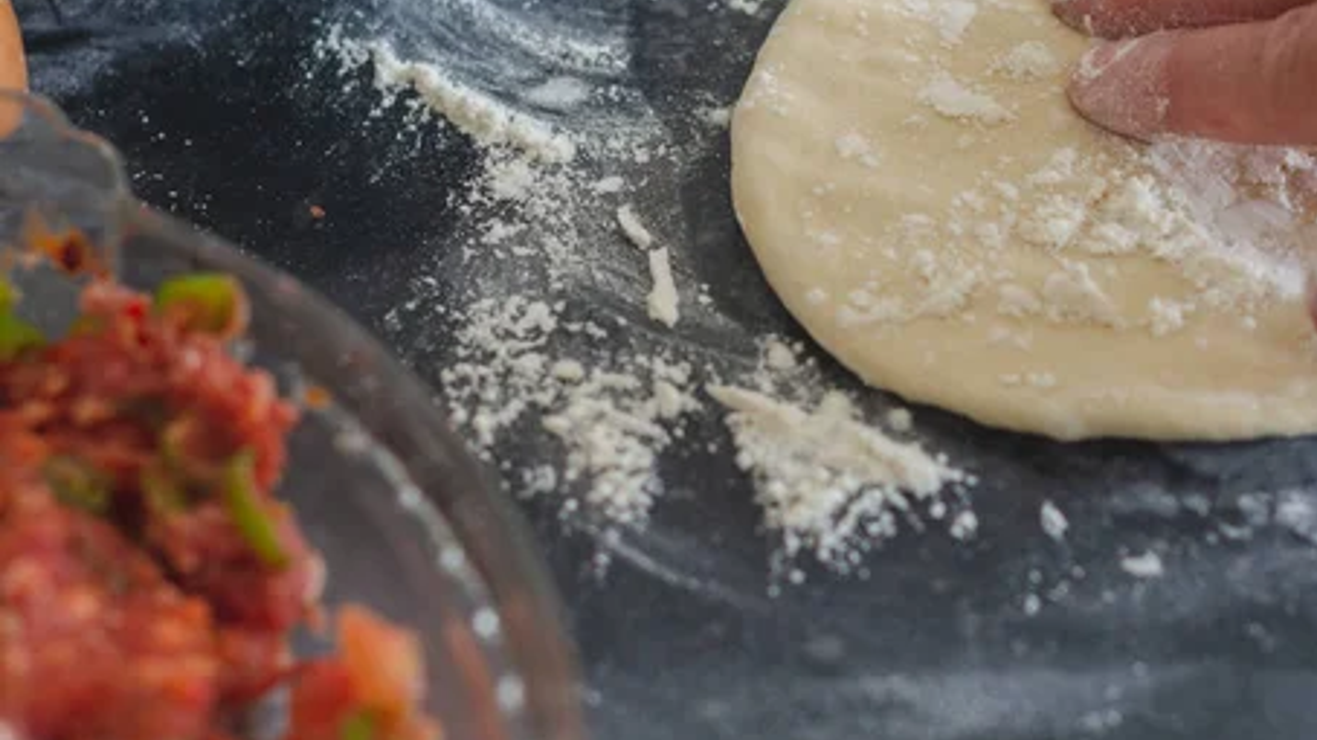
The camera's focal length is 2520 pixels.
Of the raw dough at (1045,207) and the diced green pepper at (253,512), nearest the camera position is the diced green pepper.
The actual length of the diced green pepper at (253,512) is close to 1.6 cm.
